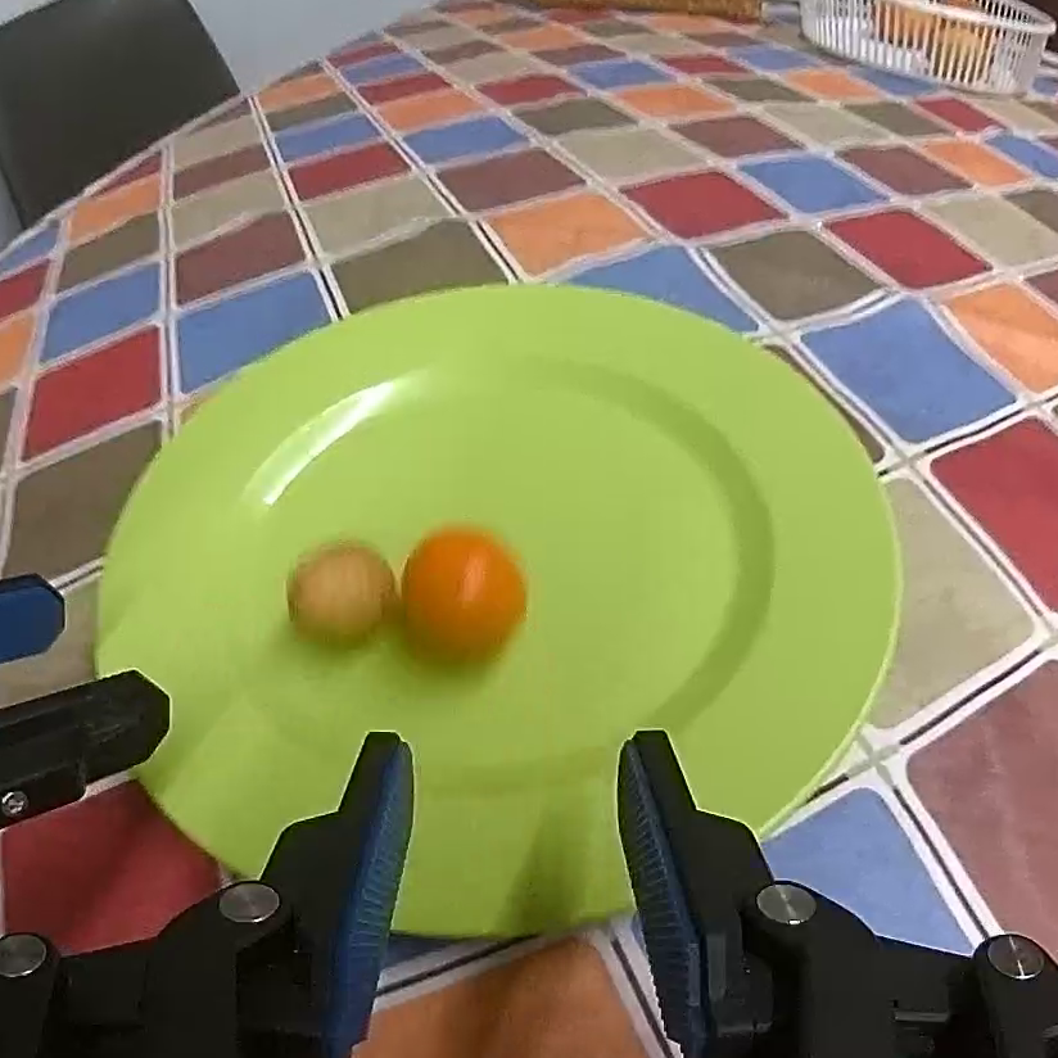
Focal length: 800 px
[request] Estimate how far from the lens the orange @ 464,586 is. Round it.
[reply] Somewhere near 18 centimeters.
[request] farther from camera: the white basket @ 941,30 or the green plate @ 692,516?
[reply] The white basket, by depth.
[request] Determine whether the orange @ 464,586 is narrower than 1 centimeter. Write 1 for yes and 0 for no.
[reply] 0
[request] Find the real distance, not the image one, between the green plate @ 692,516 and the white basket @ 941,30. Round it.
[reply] Roughly 59 centimeters in a straight line.
